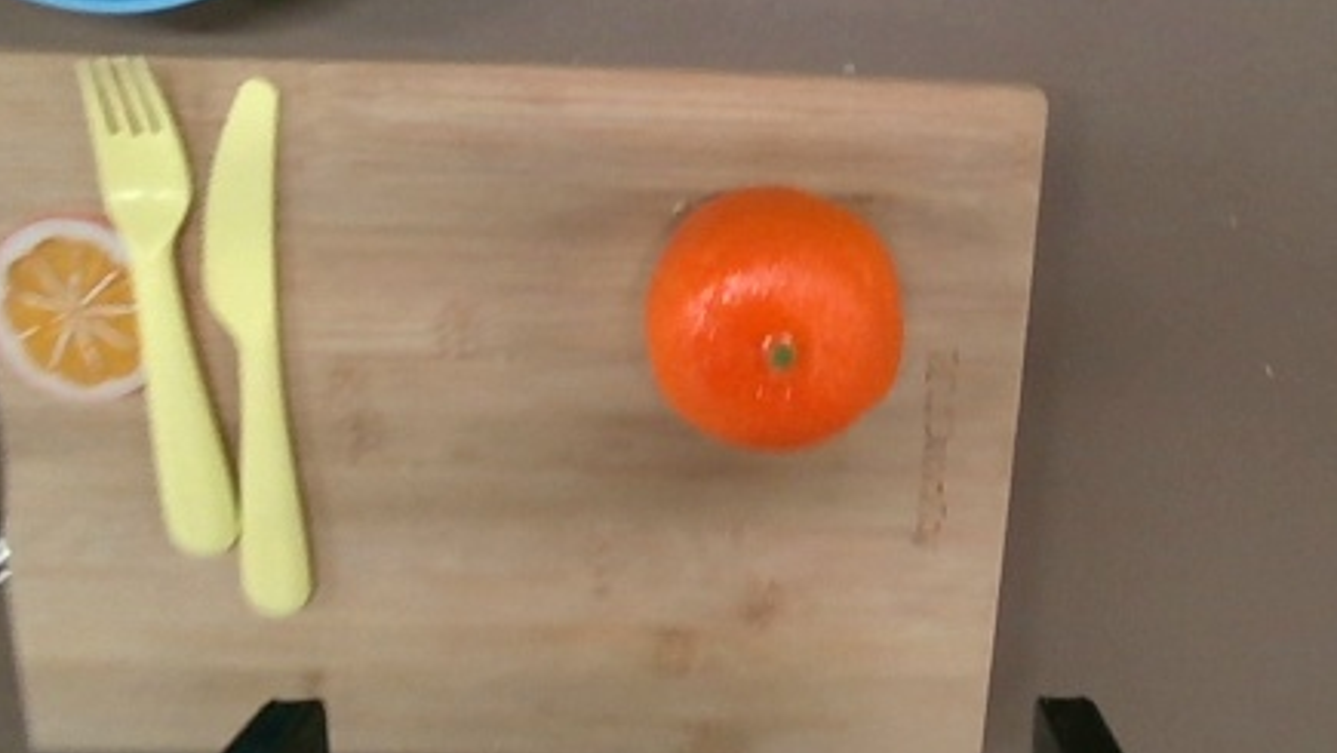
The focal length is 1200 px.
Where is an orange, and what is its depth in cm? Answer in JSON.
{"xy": [773, 293], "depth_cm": 31.4}
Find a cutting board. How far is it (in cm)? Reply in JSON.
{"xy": [560, 576], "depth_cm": 39.5}
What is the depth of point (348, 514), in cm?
38.7
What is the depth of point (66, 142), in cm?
35.3
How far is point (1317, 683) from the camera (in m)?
0.432
